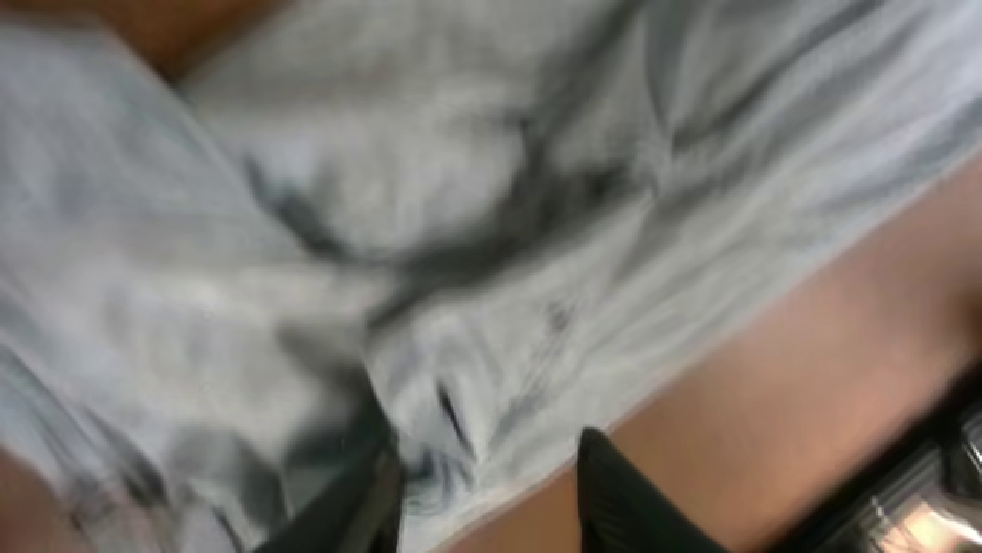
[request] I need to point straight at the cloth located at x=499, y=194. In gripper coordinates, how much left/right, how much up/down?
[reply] Right 0.3 cm; up 2.0 cm
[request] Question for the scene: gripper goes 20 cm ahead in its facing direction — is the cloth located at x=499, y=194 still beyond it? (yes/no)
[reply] No
